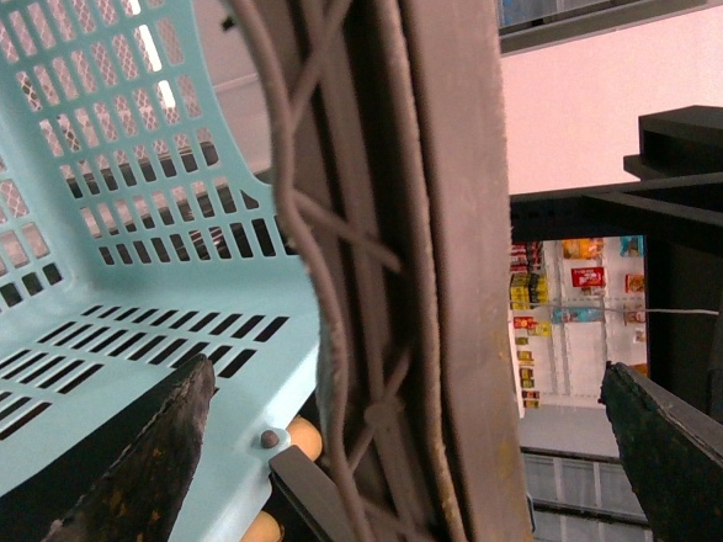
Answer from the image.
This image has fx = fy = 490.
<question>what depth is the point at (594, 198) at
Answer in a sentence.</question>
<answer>The point at (594, 198) appears at a camera distance of 60.1 cm.</answer>
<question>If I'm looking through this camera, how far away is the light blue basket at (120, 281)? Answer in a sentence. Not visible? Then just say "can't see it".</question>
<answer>Looking through the camera, the light blue basket at (120, 281) is about 32.7 cm away.</answer>
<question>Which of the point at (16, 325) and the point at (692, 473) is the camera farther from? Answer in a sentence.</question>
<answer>As for the point at (16, 325) and the point at (692, 473), the farther away is the point at (16, 325).</answer>
